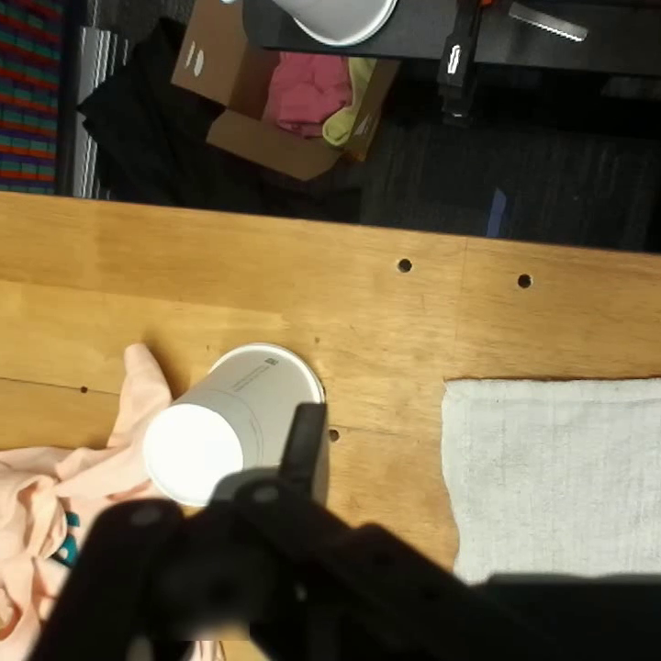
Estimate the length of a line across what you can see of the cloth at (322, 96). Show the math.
Real span ≈ 15.2 cm
Opposite edges: (269, 86), (351, 102)
Apparent span = √((351 - 269)² + (102 - 86)²) = 84 px
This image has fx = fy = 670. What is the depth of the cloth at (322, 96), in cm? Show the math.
Distance from the camera = focal length · real span / apparent span = 670 · 15.2 / 84 = 121.2 cm
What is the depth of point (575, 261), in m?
0.443
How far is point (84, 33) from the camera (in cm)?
131.3
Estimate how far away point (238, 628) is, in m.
0.119
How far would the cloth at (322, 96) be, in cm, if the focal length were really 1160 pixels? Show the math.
Distance from the camera = focal length · real span / apparent span = 1160 · 15.2 / 84 = 209.9 cm
